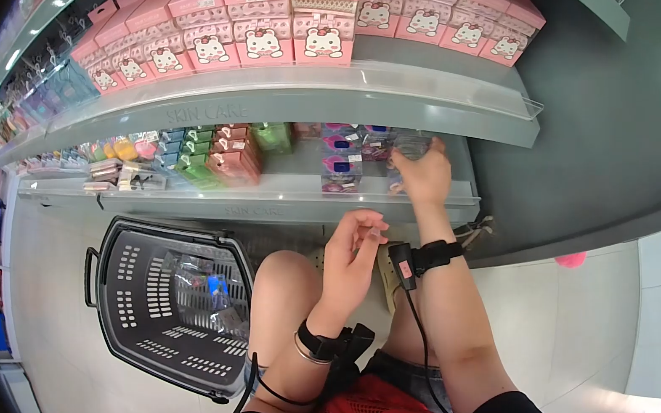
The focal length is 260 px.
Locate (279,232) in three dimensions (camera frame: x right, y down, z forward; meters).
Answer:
(-0.177, 0.091, 0.882)

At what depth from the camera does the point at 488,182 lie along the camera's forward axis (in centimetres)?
55.9

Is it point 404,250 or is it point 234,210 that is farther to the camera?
point 234,210

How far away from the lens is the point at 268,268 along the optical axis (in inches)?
15.03

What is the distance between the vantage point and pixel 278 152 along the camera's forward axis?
1.811ft

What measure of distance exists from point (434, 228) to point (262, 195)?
34.5 centimetres

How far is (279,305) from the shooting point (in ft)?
1.157

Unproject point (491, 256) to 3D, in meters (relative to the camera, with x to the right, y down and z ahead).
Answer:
(0.413, 0.131, 0.568)

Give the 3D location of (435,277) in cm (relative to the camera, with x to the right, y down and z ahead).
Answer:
(14.4, 10.0, 33.0)

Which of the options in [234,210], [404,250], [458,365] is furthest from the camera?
[234,210]

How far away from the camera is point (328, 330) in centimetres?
30.0

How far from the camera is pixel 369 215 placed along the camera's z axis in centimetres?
32.5

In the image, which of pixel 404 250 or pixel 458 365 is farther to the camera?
pixel 404 250

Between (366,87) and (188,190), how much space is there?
433 mm

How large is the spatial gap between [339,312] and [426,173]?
0.238 metres

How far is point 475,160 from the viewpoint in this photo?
61.8 cm

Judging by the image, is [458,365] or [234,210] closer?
[458,365]

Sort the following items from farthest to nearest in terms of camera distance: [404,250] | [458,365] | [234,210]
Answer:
1. [234,210]
2. [404,250]
3. [458,365]

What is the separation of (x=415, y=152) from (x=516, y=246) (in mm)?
332

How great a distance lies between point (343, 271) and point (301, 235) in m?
0.581

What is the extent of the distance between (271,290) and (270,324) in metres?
0.055

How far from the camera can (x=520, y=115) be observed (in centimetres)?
30.0

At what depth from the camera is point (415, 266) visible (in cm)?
35.1
